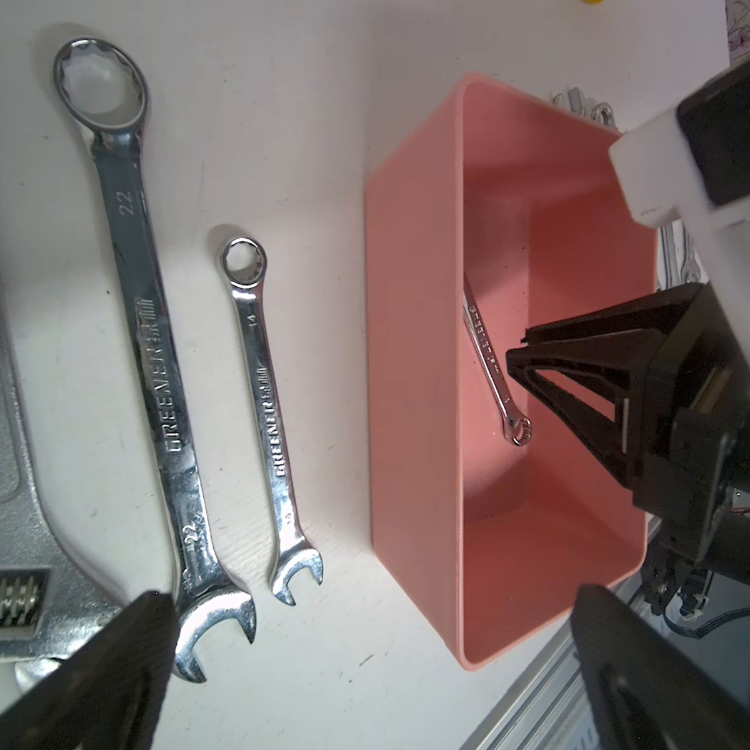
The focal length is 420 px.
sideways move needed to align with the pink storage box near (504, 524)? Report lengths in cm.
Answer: Right: 8.8 cm.
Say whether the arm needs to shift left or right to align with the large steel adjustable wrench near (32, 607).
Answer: Left.
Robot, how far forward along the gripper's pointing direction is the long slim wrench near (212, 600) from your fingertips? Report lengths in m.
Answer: Approximately 0.069 m.
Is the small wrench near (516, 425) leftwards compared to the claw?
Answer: No.
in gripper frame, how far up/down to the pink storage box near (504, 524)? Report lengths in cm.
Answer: Down: 13.4 cm.
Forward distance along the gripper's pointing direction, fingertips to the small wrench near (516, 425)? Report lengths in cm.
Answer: Approximately 19.1 cm.
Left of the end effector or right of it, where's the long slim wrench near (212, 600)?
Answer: Left.
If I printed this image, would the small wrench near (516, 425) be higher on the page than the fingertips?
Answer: Yes.
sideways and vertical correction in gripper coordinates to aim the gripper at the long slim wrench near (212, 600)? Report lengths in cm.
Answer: Left: 7.9 cm; down: 9.2 cm.
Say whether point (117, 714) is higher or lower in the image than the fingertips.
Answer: Lower.
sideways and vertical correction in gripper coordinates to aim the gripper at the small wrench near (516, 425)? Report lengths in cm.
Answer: Right: 9.9 cm; down: 8.2 cm.
